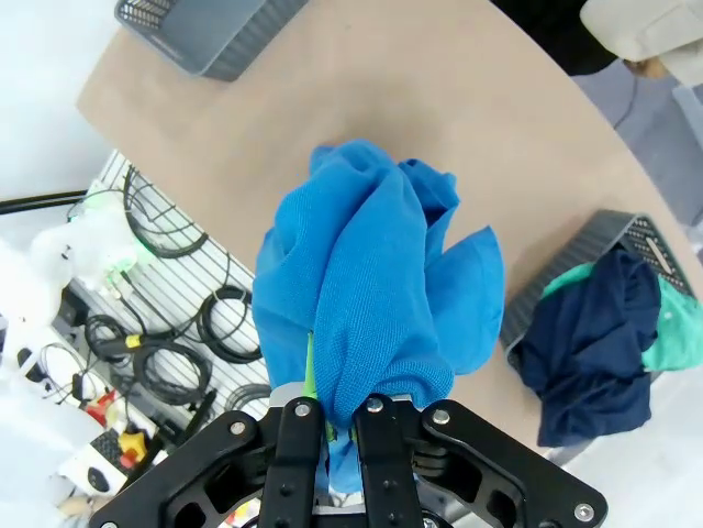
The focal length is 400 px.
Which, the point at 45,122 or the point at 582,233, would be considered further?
the point at 45,122

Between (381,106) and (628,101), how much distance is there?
4.544ft

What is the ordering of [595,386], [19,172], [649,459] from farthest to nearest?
[649,459] > [19,172] > [595,386]

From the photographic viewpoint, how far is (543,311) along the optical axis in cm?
47.3

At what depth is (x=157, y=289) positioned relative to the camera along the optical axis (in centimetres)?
84.8

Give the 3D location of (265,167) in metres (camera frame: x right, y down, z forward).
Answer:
(-0.137, -0.166, 0.613)

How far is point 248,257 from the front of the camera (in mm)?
655

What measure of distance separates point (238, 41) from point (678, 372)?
2.093 metres

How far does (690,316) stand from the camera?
0.414m

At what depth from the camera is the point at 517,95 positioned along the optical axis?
0.540m

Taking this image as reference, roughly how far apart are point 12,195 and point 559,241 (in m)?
1.530

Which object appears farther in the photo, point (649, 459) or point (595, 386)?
point (649, 459)

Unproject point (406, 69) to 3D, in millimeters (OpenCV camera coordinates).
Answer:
(84, -305, 549)

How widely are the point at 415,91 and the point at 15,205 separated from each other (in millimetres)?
1345

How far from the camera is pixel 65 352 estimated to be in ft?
2.831

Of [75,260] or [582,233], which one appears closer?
[582,233]

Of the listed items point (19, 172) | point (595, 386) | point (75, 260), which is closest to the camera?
point (595, 386)

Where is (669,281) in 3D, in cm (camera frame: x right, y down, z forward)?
(53.3, 1.5, 51.9)

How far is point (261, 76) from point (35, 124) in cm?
78.1

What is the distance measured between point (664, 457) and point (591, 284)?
4.828 feet

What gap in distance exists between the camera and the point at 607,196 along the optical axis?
56.3cm

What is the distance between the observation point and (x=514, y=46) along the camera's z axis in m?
0.519

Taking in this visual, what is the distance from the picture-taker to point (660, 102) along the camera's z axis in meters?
1.238
